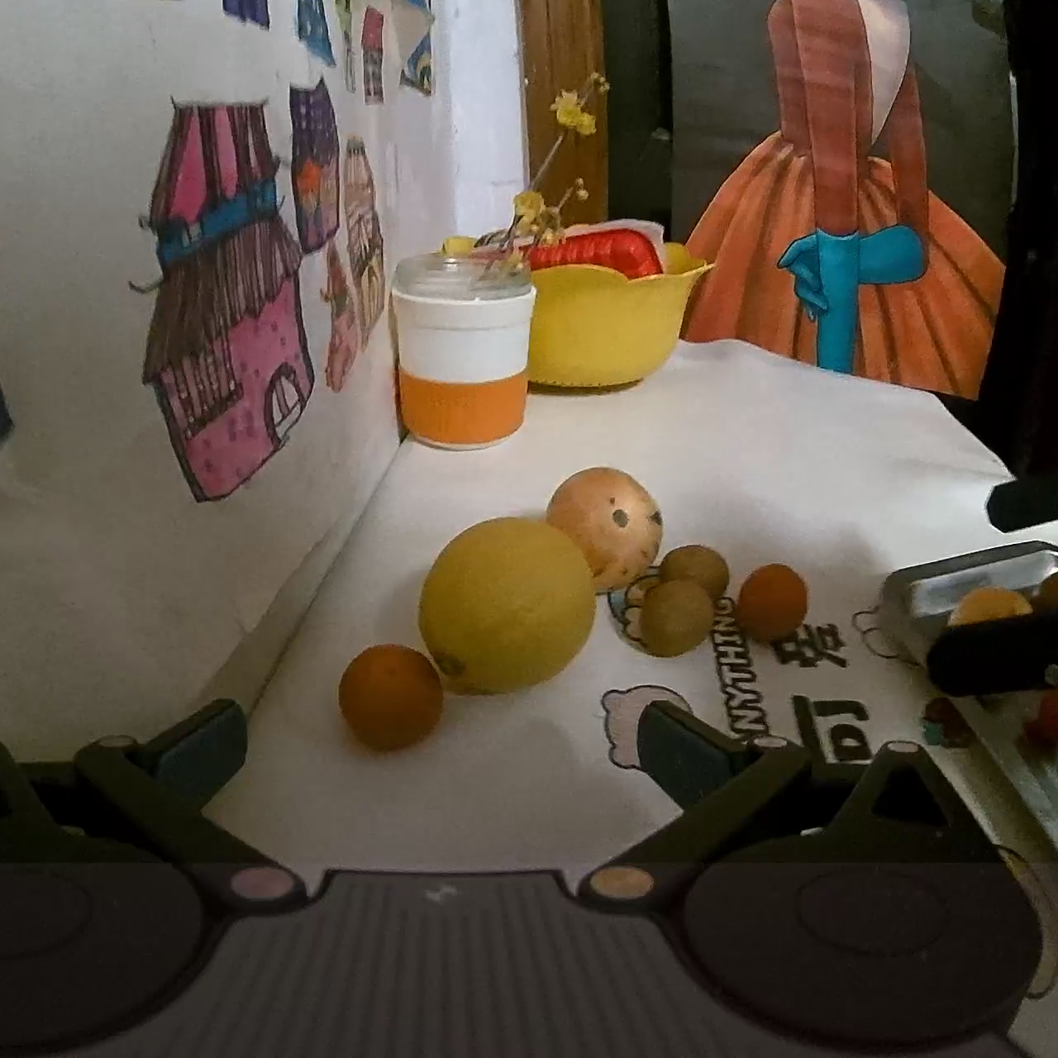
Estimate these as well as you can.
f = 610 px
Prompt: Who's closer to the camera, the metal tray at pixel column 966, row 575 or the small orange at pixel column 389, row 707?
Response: Pretty sure it's the small orange.

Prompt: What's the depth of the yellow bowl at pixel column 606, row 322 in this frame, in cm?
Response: Its depth is about 38 centimetres.

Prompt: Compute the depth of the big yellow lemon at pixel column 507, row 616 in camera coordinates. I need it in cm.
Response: It's roughly 18 centimetres from the lens.

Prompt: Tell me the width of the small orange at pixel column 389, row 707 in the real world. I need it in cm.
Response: About 3 centimetres across.

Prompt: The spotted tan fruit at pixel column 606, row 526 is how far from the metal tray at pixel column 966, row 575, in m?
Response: 0.20 metres or so.

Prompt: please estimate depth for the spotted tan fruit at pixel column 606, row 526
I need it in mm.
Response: Looks like 231 millimetres.

